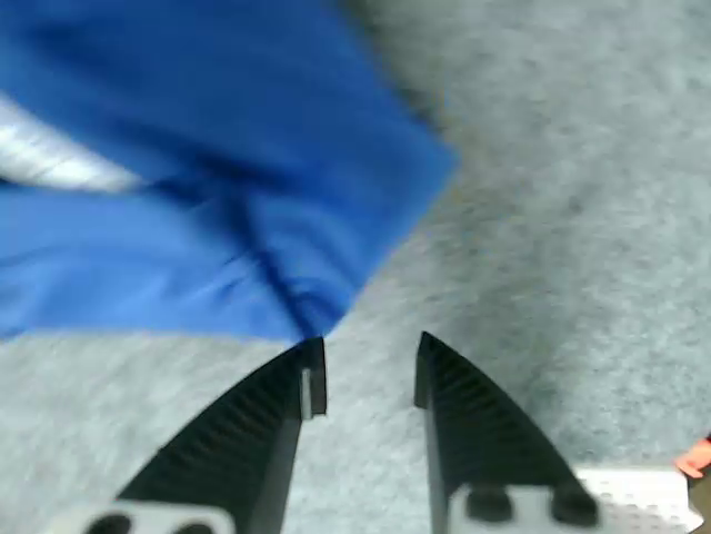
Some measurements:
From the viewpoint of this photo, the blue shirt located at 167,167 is 6.0 in away.
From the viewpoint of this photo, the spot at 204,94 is 5.7 in away.
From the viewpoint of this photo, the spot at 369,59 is 5.7 in away.
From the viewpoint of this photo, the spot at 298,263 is 6.8 in away.
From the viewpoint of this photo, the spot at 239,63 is 5.6 in away.
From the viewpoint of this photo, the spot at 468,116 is 6.0 in away.
